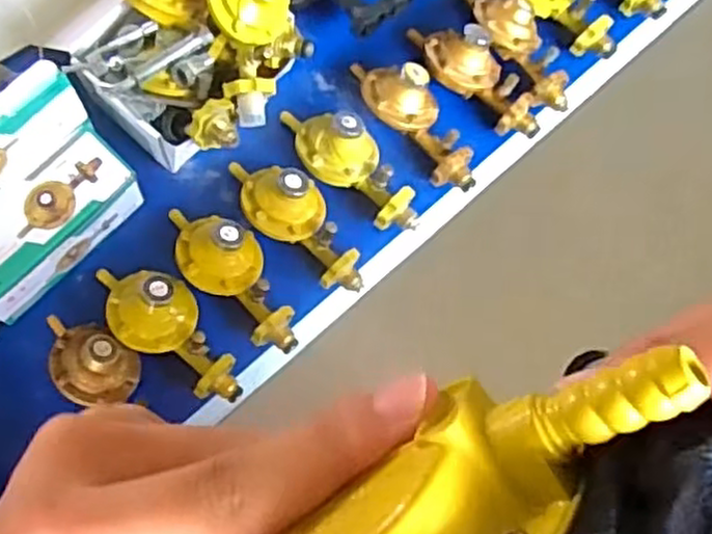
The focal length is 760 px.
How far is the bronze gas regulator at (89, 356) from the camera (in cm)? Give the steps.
Endpoints: (47, 361), (141, 361)
True span ≈ 8.5 cm
Span in pixels = 141 - 47 = 94 px
Distance = focal length × true span / span in pixels = 760 × 8.5 / 94 = 68.7 cm
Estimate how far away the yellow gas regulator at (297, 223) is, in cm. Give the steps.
Endpoints: (229, 164), (363, 285)
True span ≈ 17.1 cm
Span in pixels = √((363 - 229)² + (285 - 164)²) = 181 px
Distance = focal length × true span / span in pixels = 760 × 17.1 / 181 = 71.8 cm
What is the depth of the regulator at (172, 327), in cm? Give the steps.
Endpoints: (95, 276), (233, 371)
True span ≈ 15.4 cm
Span in pixels = √((233 - 95)² + (371 - 276)²) = 168 px
Distance = focal length × true span / span in pixels = 760 × 15.4 / 168 = 69.7 cm
